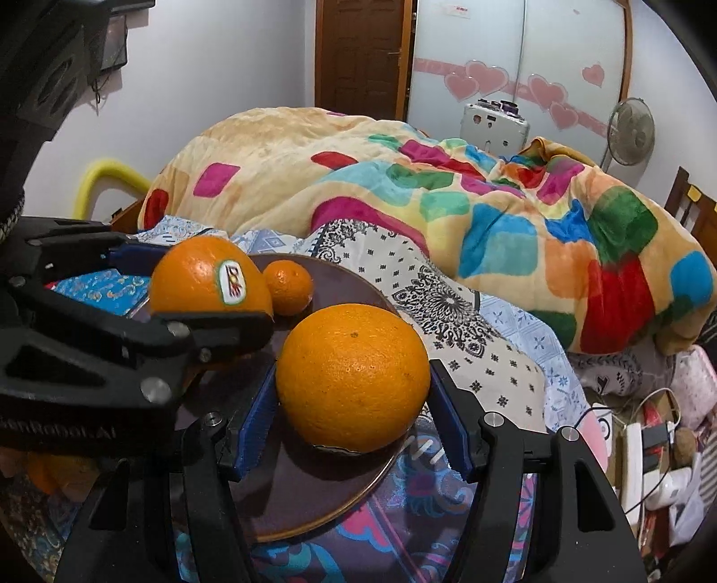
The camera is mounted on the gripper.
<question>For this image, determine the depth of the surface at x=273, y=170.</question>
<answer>roughly 42.6 cm</answer>
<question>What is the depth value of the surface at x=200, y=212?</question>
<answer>roughly 42.1 cm</answer>
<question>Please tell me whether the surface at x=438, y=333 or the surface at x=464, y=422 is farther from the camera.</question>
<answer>the surface at x=438, y=333</answer>
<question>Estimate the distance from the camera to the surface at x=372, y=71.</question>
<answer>roughly 177.2 cm</answer>
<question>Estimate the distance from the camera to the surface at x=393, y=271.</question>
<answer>roughly 26.6 cm</answer>
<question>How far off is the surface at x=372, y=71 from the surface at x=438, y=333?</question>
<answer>roughly 251.1 cm</answer>
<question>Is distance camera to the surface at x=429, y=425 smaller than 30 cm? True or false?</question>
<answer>true</answer>
